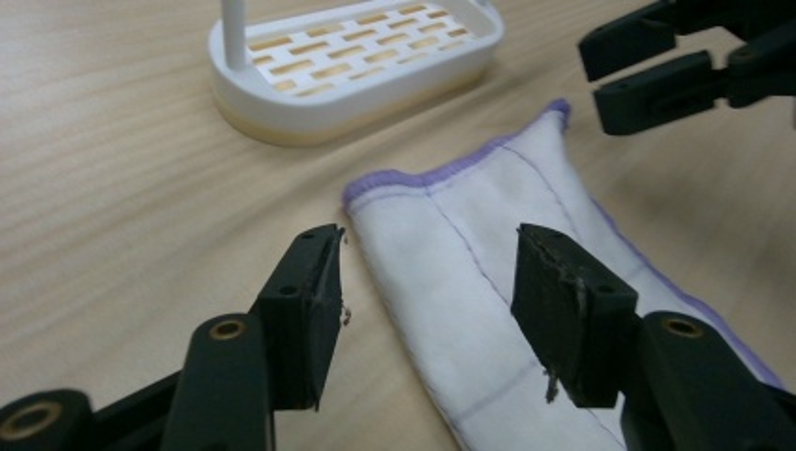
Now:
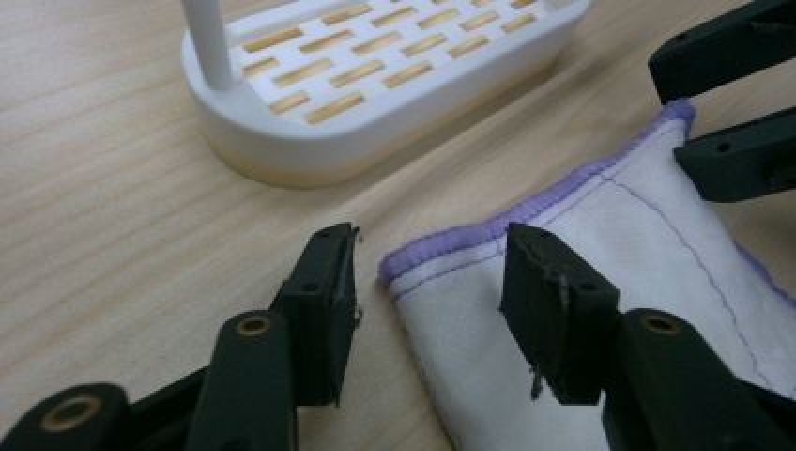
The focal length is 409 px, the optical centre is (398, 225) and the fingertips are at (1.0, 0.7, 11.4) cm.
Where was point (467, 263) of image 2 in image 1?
[403, 193]
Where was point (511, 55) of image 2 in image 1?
[444, 64]
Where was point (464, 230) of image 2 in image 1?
[402, 175]
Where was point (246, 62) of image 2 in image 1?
[251, 56]
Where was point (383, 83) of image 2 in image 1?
[349, 79]
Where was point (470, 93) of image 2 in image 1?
[412, 90]
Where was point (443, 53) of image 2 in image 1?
[394, 62]
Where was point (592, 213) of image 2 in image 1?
[494, 170]
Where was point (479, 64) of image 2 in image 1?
[420, 68]
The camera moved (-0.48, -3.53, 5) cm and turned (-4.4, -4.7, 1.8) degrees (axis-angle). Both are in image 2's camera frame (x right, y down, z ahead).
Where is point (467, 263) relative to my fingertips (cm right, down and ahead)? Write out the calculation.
Match in image 1: (403, 193)
Lens distortion: small
With the camera's turn undone = (403, 193) rotated by (4.4, 4.7, -1.8) degrees = (435, 160)
Shift in y = 160 - 263 = -103 px
Pixels from centre = 160 - 225 = -65 px
Depth = (focal length * move down - pixels from centre * move ahead) / shift = (409 * (-3.53) - (-65) * 5) / (-103) = (-1443.77 - (-325)) / (-103) = -1118.77 / (-103) = 10.9 cm
Right of the camera = (x - centre x) * depth / focal length = (467 - 398) * 10.9 / 409 = 1.8 cm
Down from the camera = (y - centre y) * depth / focal length = (263 - 225) * 10.9 / 409 = 1.0 cm
From the fingertips = (right, down, depth) - fingertips = (1.8, 1.0, 10.9) - (1.0, 0.7, 11.4) = (0.8, 0.3, -0.5) cm
Is that point where the fingertips would close? yes
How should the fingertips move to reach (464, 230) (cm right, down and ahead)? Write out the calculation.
Match in image 1: (402, 175)
Lens distortion: small
With the camera's turn undone = (402, 175) rotated by (4.4, 4.7, -1.8) degrees = (434, 142)
Shift in y = 142 - 230 = -88 px
Pixels from centre = 142 - 225 = -83 px
Depth = (focal length * move down - pixels from centre * move ahead) / shift = (409 * (-3.53) - (-83) * 5) / (-88) = (-1443.77 - (-415)) / (-88) = -1028.77 / (-88) = 11.7 cm
Right of the camera = (x - centre x) * depth / focal length = (464 - 398) * 11.7 / 409 = 1.9 cm
Down from the camera = (y - centre y) * depth / focal length = (230 - 225) * 11.7 / 409 = 0.1 cm
From the fingertips = (right, down, depth) - fingertips = (1.9, 0.1, 11.7) - (1.0, 0.7, 11.4) = (0.9, -0.6, 0.3) cm
Is that point where the fingertips would close? yes
